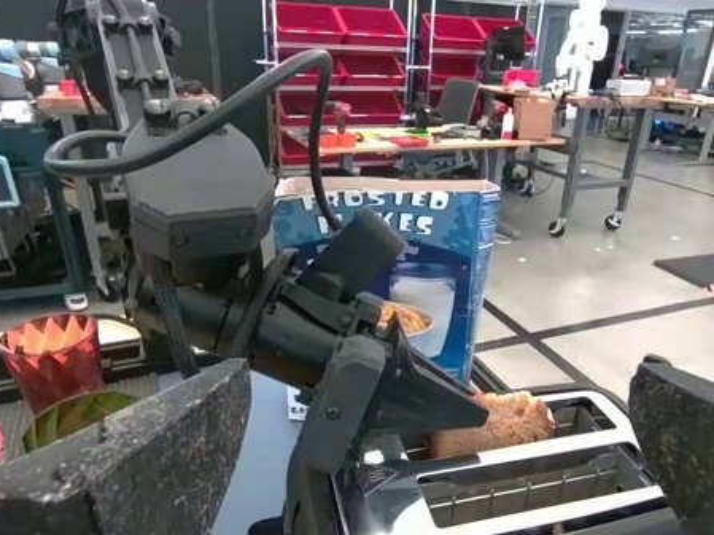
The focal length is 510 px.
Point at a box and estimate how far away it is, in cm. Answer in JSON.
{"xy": [533, 105], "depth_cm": 333.8}
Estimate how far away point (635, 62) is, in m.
5.155
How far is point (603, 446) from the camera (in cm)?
29.4
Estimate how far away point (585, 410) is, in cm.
33.2
